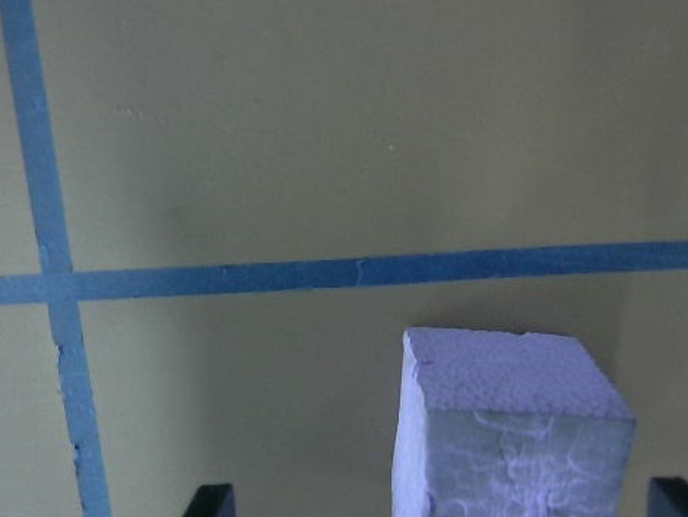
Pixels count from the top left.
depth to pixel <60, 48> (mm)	206
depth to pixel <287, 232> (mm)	219
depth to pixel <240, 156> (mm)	213
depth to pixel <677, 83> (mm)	203
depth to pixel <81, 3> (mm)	203
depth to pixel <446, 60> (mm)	203
